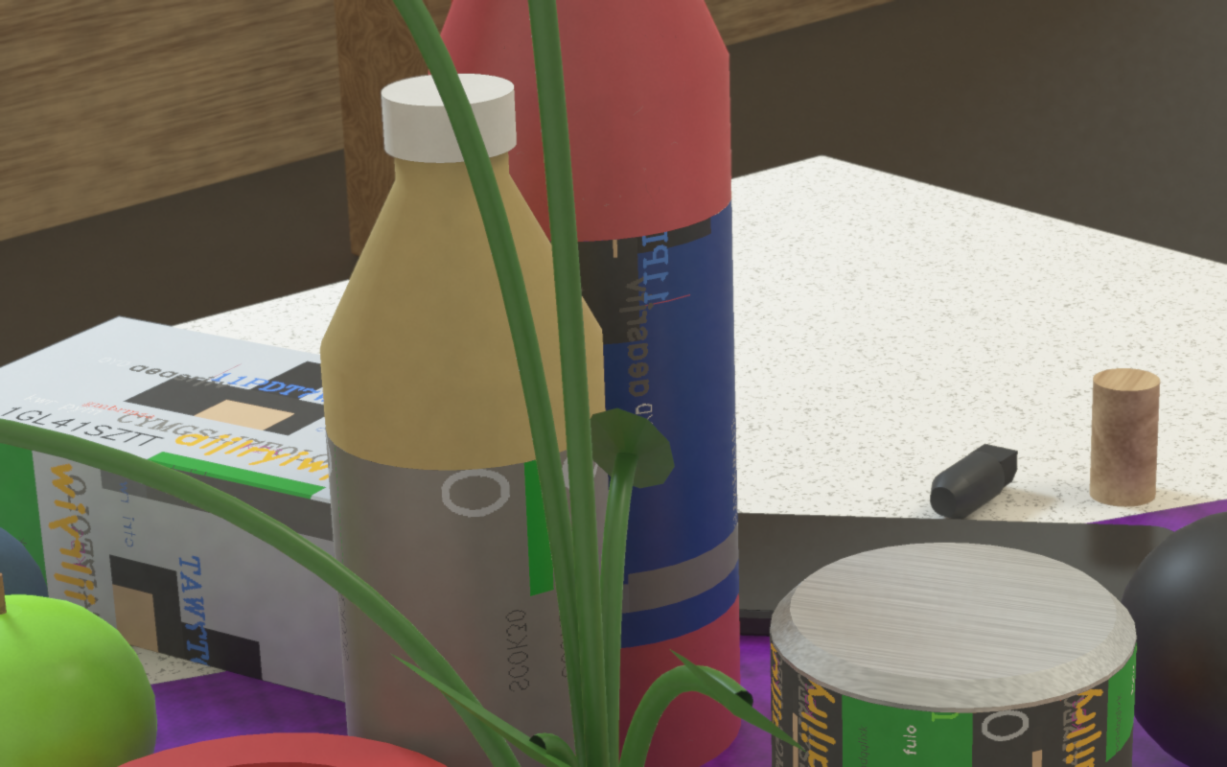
Q: Tell me the distance from the viewpoint to the bottle at (448, 444).
A: Around 23.9 inches.
Q: Tell me the distance from the viewpoint to the cylinder at (1124, 437).
A: Around 34.2 inches.
Q: Tell me the distance from the viewpoint to the plug at (973, 481).
A: Around 34.1 inches.
Q: Tell me the distance from the viewpoint to pixel (344, 270).
A: Around 138.1 inches.
Q: Tell me the distance from the viewpoint to pixel (72, 547).
A: Around 31.6 inches.
Q: Tell me the distance from the viewpoint to pixel (811, 331).
A: Around 41.4 inches.
Q: depth check: pixel (887, 197) vs pixel (584, 560), which is farther
A: Farther: pixel (887, 197)
